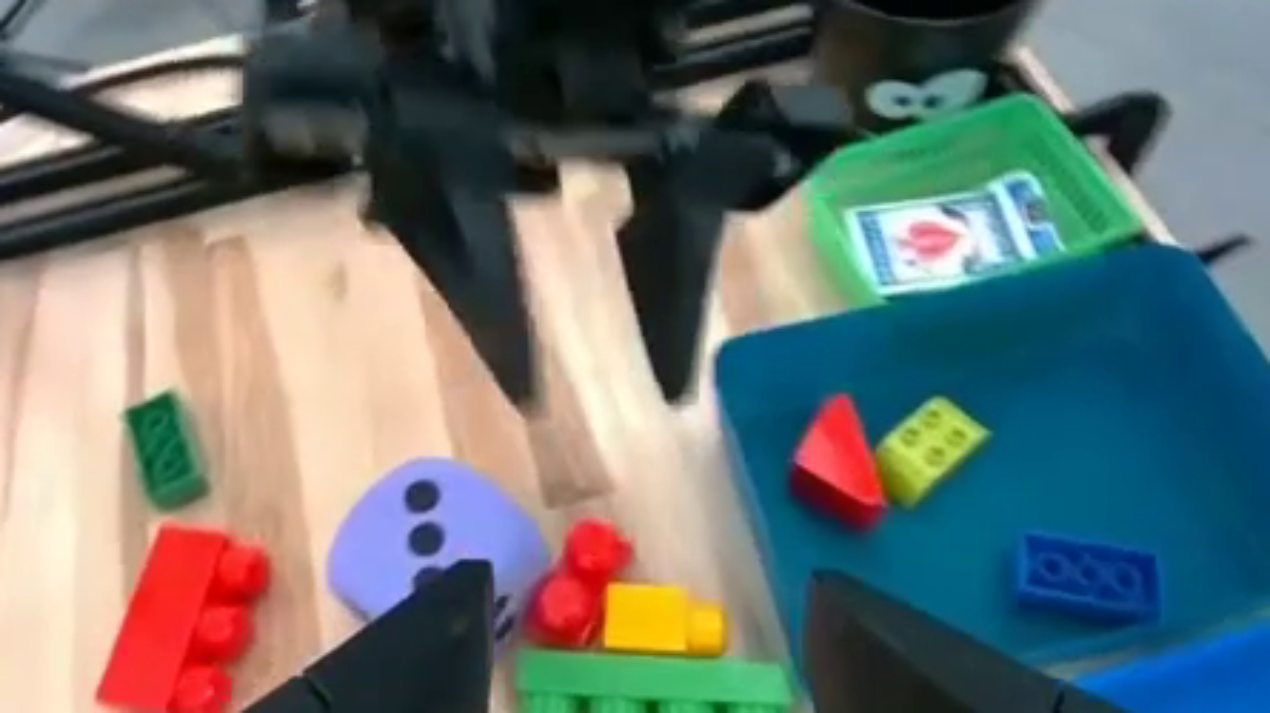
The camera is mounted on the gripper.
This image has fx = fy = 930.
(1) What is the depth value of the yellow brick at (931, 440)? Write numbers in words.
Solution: nineteen inches
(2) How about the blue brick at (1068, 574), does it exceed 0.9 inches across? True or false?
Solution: true
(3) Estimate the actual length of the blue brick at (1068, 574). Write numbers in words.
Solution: three inches
